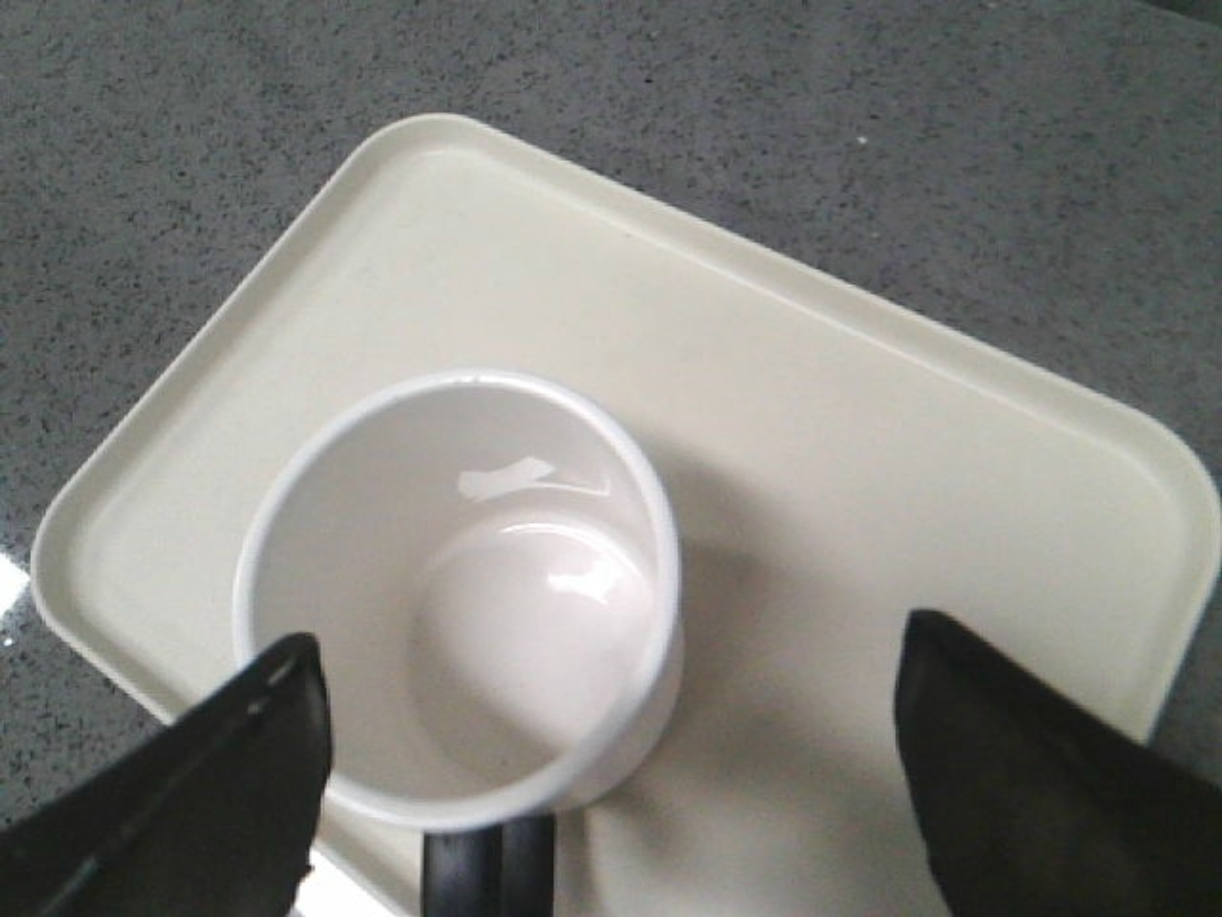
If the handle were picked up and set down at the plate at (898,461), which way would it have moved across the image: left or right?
right

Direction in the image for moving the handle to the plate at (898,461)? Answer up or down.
up

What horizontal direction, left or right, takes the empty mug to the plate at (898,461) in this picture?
right

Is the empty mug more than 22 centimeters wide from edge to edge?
Nope

